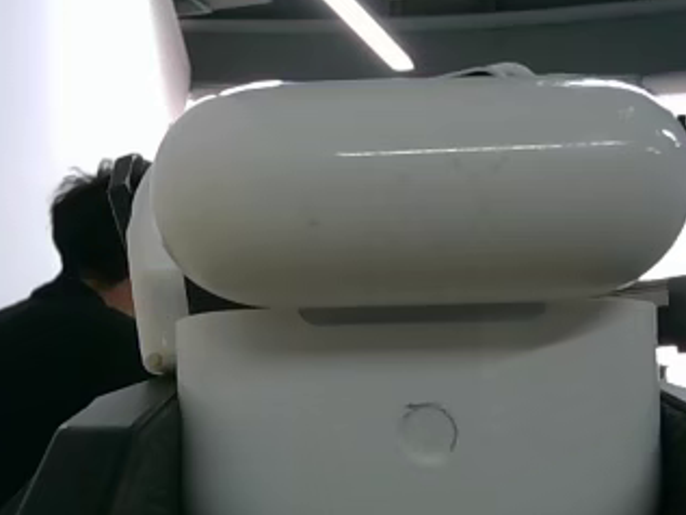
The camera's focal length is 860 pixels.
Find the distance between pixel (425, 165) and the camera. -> Roughly 7.6 centimetres.
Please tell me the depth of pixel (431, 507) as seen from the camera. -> Roughly 8.3 centimetres.
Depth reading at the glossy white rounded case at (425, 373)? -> Roughly 8.5 centimetres.
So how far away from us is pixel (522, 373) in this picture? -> The camera is 8.4 centimetres from pixel (522, 373).
